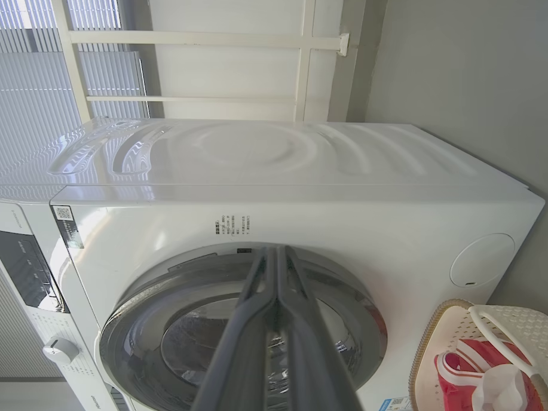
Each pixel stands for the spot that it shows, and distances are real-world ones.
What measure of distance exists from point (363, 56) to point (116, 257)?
90.0 centimetres

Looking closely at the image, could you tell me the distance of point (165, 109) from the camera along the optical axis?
3.493ft

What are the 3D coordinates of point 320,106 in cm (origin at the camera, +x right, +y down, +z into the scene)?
(18.0, -38.2, 113.3)

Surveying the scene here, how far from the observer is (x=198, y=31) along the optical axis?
956mm

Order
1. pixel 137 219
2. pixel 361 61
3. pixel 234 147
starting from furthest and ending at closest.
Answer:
1. pixel 361 61
2. pixel 234 147
3. pixel 137 219

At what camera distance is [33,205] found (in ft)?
1.002

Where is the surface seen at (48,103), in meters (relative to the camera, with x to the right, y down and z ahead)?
(-0.852, -0.385, 1.056)

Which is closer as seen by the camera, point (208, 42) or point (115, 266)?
point (115, 266)

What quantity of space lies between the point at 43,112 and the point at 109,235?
1101 millimetres

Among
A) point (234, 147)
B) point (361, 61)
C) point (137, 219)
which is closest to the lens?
point (137, 219)

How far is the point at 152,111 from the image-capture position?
1062 millimetres

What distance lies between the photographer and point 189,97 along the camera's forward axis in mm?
1049

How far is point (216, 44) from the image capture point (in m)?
0.976

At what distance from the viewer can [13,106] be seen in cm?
104.6

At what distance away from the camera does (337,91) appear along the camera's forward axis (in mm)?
1045

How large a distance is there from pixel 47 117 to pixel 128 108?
34.5 centimetres

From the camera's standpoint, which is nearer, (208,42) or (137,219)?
(137,219)

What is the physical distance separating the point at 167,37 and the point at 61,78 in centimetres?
44.3

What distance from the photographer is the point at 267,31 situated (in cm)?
97.6

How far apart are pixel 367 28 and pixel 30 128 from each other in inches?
50.04

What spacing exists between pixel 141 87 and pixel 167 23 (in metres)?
0.230

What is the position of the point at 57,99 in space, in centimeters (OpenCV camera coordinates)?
(-81.1, -39.8, 105.2)

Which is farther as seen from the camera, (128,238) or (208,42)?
(208,42)
